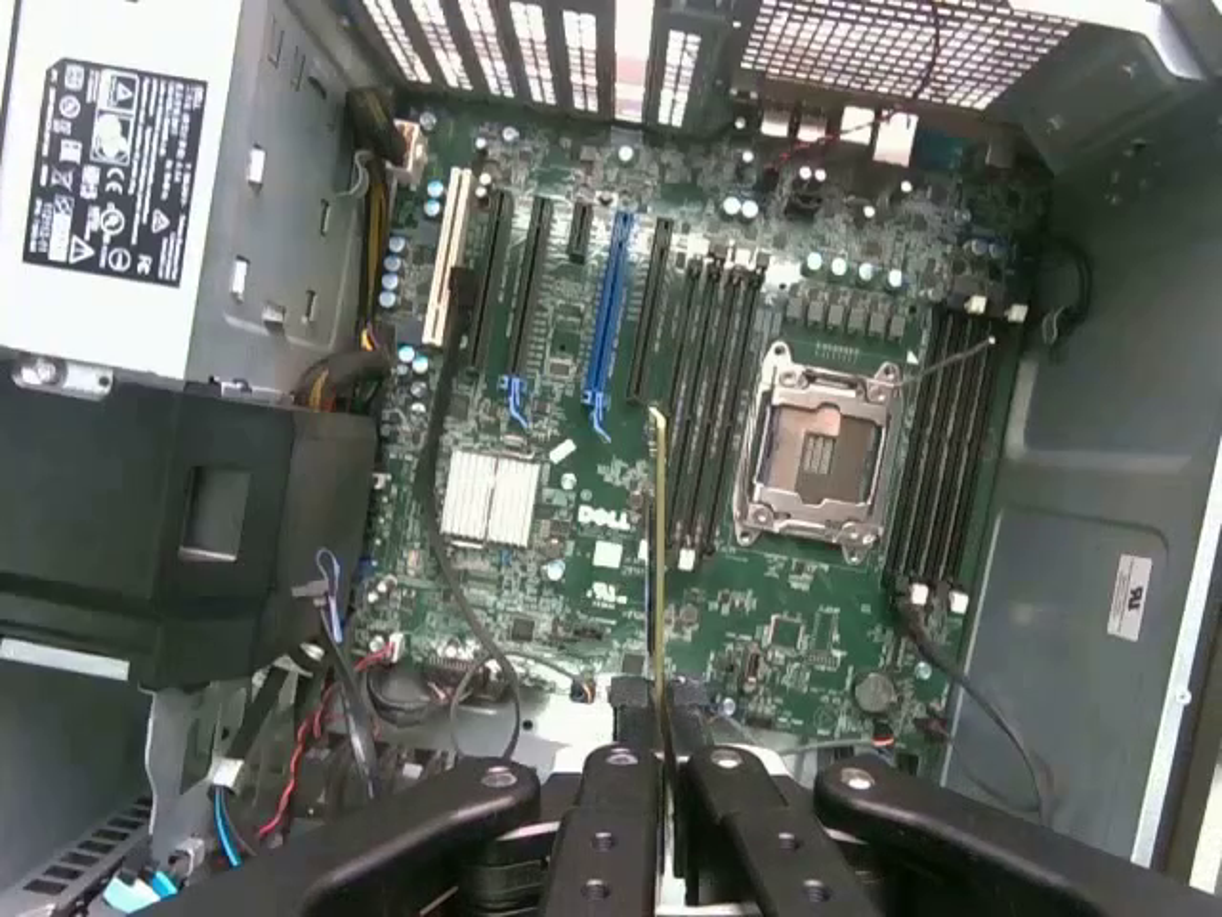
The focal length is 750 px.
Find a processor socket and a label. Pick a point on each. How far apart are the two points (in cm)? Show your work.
Processor socket: pixel (816, 440), depth ≈ 38.1 cm
Label: pixel (111, 186), depth ≈ 23.4 cm
Gap across the image ≈ 27.2 cm
Depth gap = 38.1 − 23.4 = 14.7 cm
Distance = √(gap across the image² + depth gap²) = √(27.2² + 14.7²) = 30.9 cm
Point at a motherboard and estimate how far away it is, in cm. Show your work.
Location: (799, 300)
Edges: (395, 370), (997, 452)
Size in the image = √((997 − 395)² + (452 − 370)²) = 608 px
Real size ≈ 31.1 cm
Distance from the camera = focal length × real size ÷ size in the image = 750 × 31.1 ÷ 608 = 38.4 cm
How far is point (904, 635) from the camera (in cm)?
38.8
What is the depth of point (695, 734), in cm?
12.8
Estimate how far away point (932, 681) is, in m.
0.389
